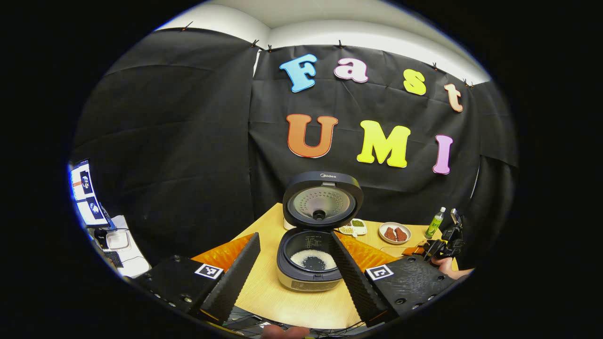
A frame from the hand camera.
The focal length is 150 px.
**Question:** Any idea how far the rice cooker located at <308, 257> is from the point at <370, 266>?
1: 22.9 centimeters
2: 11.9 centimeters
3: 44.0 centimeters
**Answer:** 3

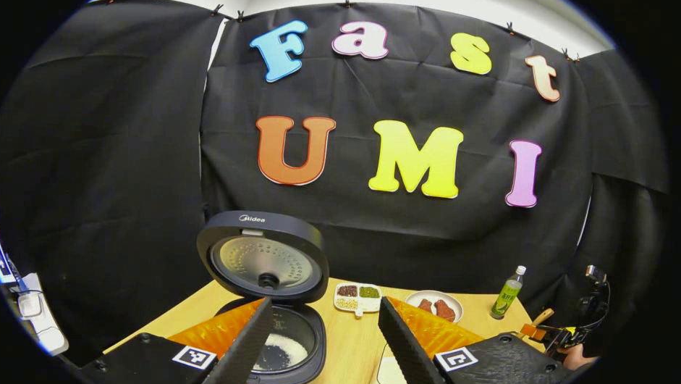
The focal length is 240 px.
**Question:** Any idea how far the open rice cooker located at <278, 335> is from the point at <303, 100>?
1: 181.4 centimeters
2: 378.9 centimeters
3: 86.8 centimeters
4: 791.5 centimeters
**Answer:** 3

